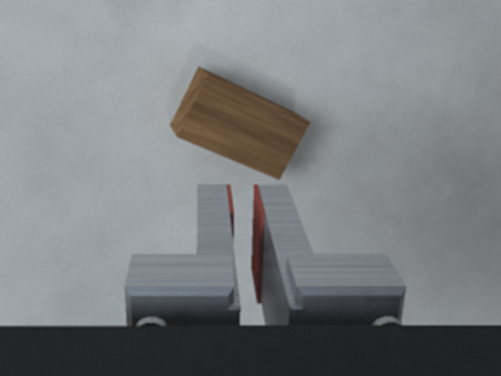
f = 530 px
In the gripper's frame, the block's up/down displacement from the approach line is 0.3 cm up.
